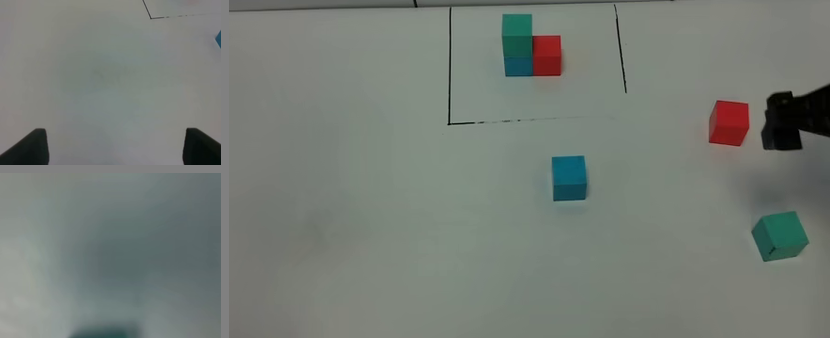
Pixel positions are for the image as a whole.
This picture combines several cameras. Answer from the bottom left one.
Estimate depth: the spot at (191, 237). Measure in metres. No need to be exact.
about 0.23 m
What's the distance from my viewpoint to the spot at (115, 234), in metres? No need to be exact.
about 0.22 m
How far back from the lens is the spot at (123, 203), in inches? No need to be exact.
about 9 in
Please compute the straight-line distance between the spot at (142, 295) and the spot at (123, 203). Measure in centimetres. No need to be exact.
about 6 cm
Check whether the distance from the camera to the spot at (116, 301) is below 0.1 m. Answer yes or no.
no
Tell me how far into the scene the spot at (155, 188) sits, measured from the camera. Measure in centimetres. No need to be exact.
about 22 cm
